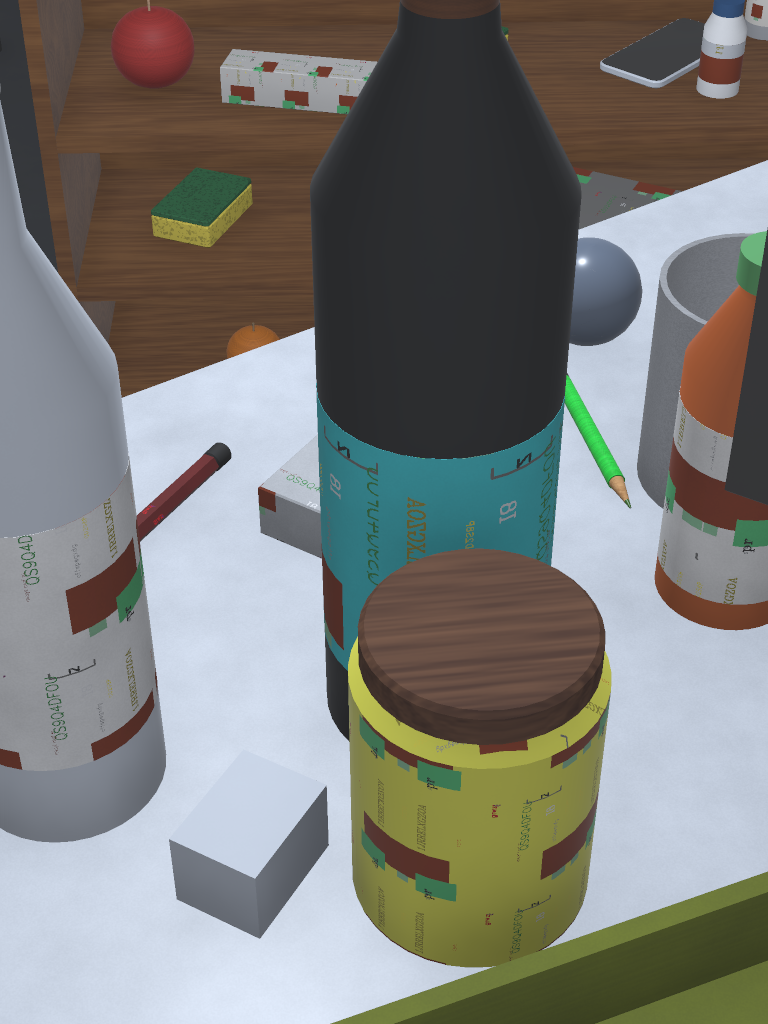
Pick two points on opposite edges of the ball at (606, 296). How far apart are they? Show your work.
Real size ≈ 5.1 cm
Edge pixels: (603, 343), (611, 243)
Size in pixels = √((611 − 603)² + (343 − 243)²) = 100 px
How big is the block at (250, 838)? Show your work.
Real size ≈ 6.0 cm
Edge pixels: (199, 909), (299, 773)
Size in pixels = √((299 − 199)² + (909 − 773)²) = 169 px
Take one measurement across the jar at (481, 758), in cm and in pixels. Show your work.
Real size ≈ 8.3 cm
Edge pixels: (350, 758), (602, 758)
Size in pixels = 602 − 350 = 252 px
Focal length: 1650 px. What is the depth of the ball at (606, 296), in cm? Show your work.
Distance from the camera = focal length × real size / size in pixels = 1650 × 5.1 / 100 = 84.2 cm
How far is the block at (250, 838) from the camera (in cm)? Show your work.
Distance from the camera = focal length × real size / size in pixels = 1650 × 6.0 / 169 = 58.6 cm
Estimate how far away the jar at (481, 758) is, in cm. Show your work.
Distance from the camera = focal length × real size / size in pixels = 1650 × 8.3 / 252 = 54.3 cm
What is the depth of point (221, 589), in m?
0.731
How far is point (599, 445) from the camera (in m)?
0.798
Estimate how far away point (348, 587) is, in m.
0.605
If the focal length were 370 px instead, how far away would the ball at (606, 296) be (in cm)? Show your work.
Distance from the camera = focal length × real size / size in pixels = 370 × 5.1 / 100 = 18.9 cm
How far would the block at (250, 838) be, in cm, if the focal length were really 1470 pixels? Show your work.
Distance from the camera = focal length × real size / size in pixels = 1470 × 6.0 / 169 = 52.2 cm
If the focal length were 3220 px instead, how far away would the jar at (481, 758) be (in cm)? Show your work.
Distance from the camera = focal length × real size / size in pixels = 3220 × 8.3 / 252 = 106.1 cm
